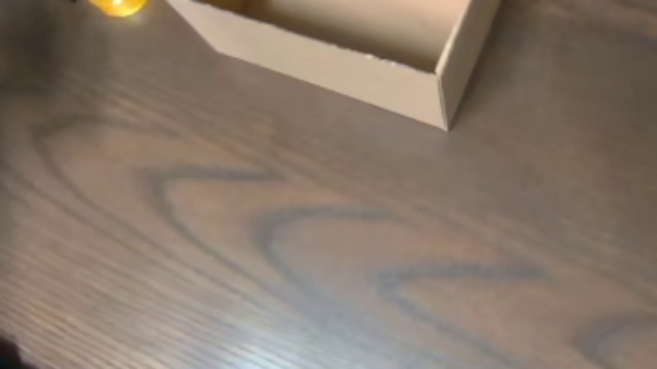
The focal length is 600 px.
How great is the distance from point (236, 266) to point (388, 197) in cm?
12.2

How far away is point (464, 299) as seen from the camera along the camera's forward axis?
0.400 metres

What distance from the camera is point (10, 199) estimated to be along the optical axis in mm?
502

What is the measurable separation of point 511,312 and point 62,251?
340 mm

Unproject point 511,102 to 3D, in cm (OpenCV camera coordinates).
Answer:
(13.0, -5.8, 42.0)

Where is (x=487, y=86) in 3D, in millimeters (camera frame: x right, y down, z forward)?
(115, -70, 427)

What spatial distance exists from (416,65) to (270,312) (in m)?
0.208

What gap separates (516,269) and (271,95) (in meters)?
0.222

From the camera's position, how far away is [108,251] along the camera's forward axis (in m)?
0.472

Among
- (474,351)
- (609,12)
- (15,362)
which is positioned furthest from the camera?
(15,362)

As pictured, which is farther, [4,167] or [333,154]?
[4,167]

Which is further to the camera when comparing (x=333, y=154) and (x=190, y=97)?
(x=190, y=97)

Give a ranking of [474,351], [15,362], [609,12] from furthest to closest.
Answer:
[15,362]
[609,12]
[474,351]

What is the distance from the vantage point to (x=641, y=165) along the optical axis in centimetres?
39.0

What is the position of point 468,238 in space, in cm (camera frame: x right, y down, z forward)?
(9.7, 3.7, 40.8)

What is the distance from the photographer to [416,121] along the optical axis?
0.434 meters

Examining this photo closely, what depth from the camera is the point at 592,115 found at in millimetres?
404

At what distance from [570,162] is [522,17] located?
11.3 centimetres

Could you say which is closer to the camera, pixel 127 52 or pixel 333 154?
pixel 333 154

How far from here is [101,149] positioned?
0.491 m

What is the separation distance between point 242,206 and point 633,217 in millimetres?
275

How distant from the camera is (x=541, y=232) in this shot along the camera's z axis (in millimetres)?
397

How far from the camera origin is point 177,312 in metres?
0.448
